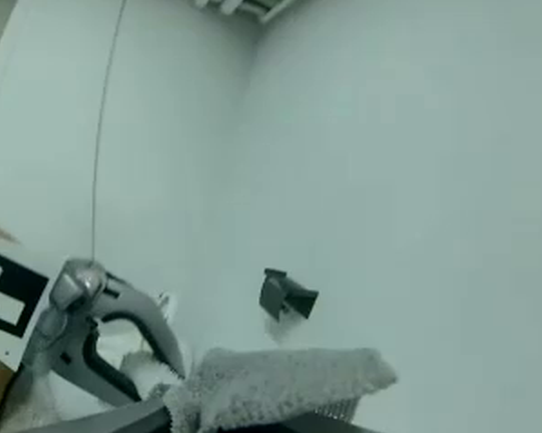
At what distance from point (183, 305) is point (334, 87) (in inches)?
58.02

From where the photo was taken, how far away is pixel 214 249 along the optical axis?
1499mm

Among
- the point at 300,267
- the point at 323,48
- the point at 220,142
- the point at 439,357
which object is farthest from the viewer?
the point at 220,142

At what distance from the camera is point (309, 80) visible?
1.191m

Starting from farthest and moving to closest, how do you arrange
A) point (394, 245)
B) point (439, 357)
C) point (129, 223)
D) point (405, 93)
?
point (129, 223) → point (405, 93) → point (394, 245) → point (439, 357)

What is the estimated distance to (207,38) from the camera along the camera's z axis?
64.22 inches

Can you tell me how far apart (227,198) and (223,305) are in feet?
1.973

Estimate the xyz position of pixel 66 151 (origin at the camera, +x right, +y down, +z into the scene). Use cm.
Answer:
(-113.6, -41.5, 129.8)

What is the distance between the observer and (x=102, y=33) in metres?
1.318

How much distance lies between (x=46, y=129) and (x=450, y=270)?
6.133ft

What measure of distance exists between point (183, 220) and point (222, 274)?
52.0 cm

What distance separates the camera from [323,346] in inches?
29.75

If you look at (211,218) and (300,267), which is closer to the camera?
(300,267)

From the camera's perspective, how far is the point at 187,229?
1.696 meters

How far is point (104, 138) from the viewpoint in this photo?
4.605 feet

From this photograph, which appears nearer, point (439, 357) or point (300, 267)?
point (439, 357)

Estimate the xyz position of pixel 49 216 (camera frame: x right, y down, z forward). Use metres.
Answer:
(-1.263, -0.041, 1.280)

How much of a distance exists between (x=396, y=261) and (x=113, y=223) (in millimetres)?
1489

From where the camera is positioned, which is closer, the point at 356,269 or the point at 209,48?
the point at 356,269

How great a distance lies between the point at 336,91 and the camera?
3.388ft

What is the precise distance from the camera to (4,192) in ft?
3.676

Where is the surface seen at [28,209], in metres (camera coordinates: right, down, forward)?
(-1.369, -0.092, 1.207)

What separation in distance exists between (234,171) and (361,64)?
33.87 inches
